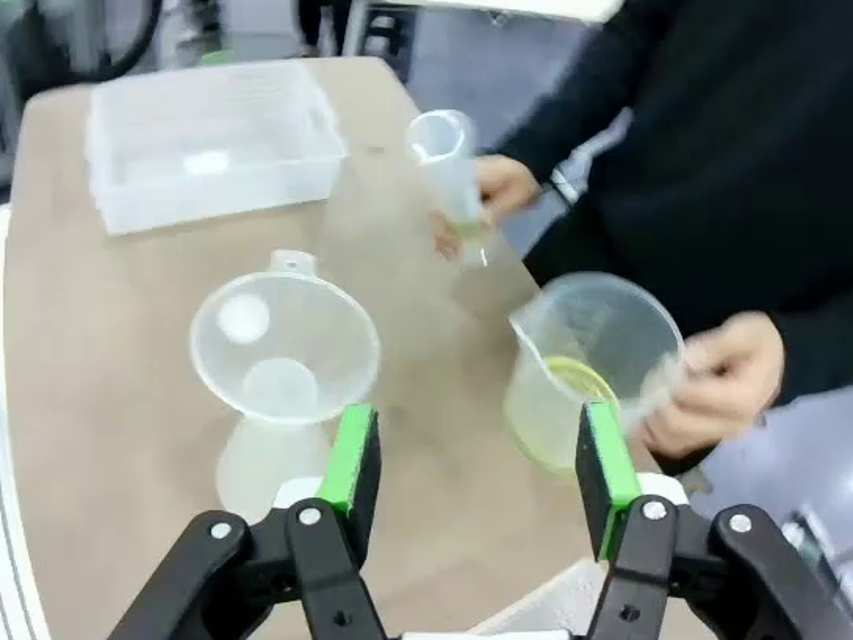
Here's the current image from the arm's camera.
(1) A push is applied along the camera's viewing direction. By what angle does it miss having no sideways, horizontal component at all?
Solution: 39 degrees
